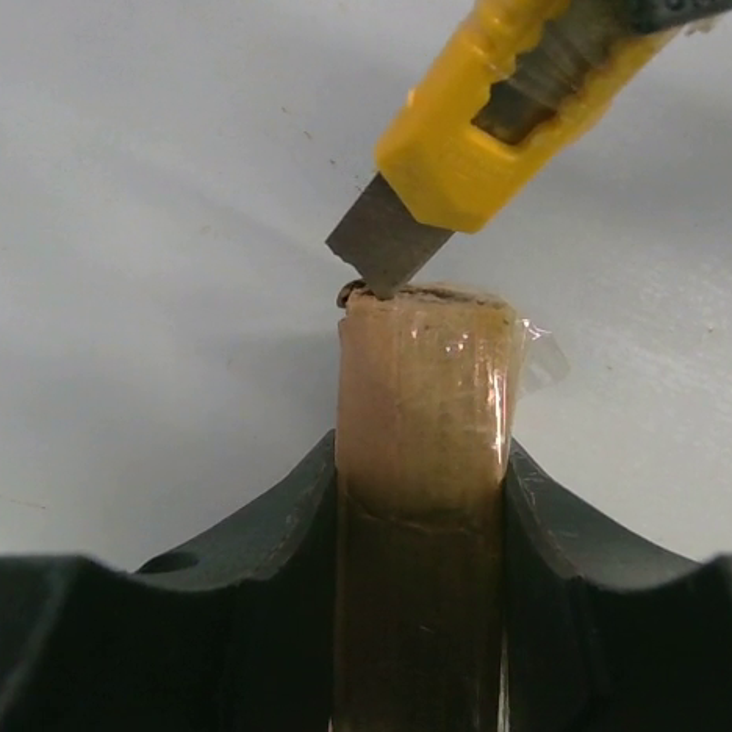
The slim yellow ribbed utility knife at <543, 52> lies roughly 0.094 m from the fingertips.
